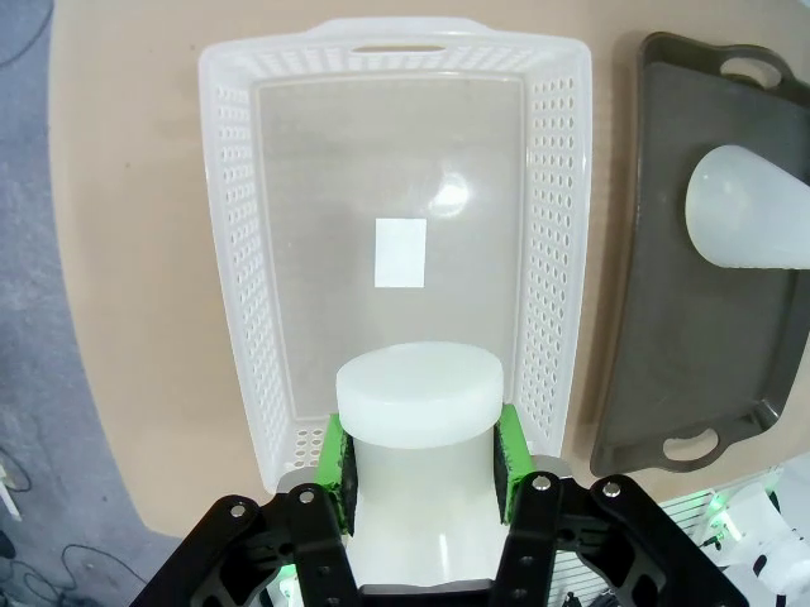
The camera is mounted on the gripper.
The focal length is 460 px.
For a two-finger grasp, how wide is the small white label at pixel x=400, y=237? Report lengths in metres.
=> roughly 0.034 m
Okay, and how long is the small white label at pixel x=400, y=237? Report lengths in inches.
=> around 1.9 in
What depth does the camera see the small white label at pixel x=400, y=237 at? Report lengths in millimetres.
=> It's about 316 mm away.
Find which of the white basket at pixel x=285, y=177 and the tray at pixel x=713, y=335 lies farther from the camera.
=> The tray is the farther one.
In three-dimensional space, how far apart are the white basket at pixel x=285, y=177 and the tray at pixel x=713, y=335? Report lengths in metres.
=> approx 0.407 m
